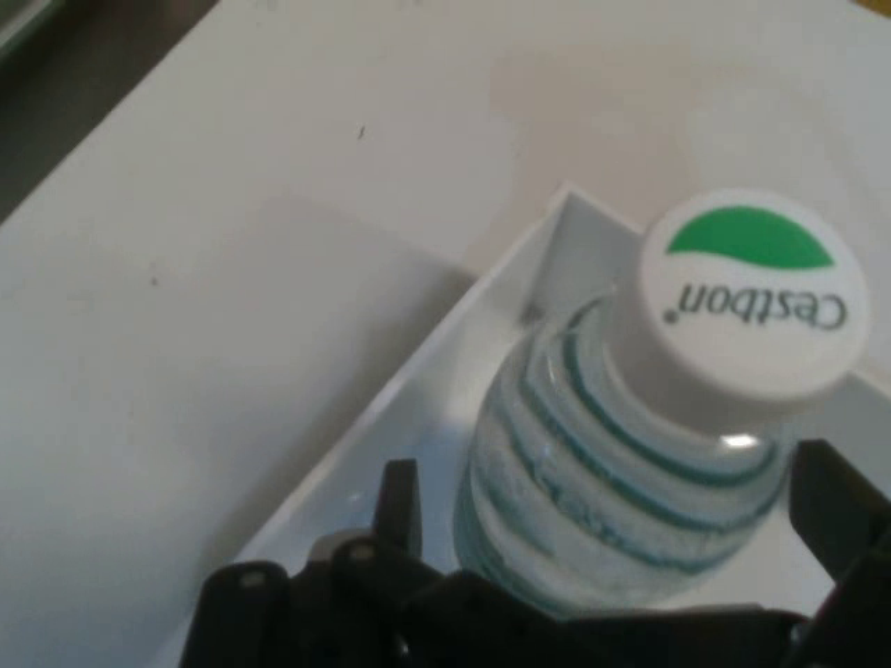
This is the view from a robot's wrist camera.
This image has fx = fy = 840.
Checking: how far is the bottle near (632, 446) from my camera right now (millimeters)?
136 millimeters
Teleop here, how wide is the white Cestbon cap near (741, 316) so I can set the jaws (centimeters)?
2.9 centimeters
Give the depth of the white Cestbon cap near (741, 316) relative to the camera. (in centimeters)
10.9 centimeters
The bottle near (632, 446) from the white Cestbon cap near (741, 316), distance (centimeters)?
3.5 centimeters
